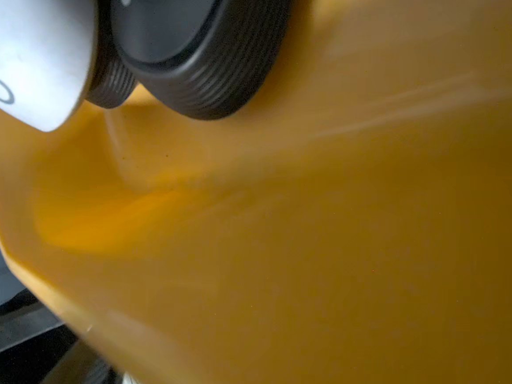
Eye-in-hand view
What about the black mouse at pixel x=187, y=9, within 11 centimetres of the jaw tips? Yes
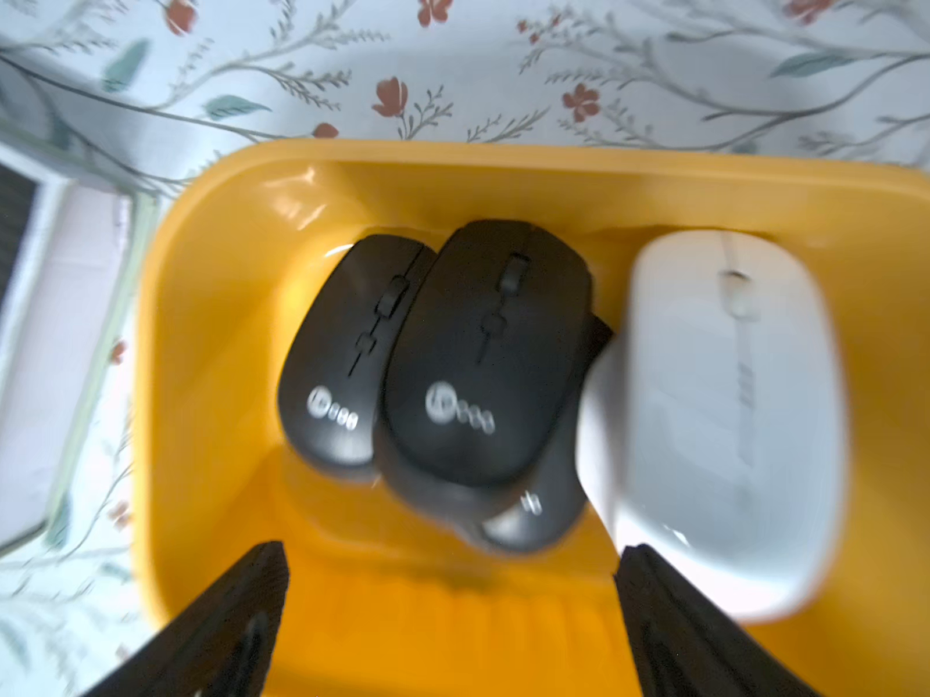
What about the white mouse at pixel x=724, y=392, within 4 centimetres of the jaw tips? No
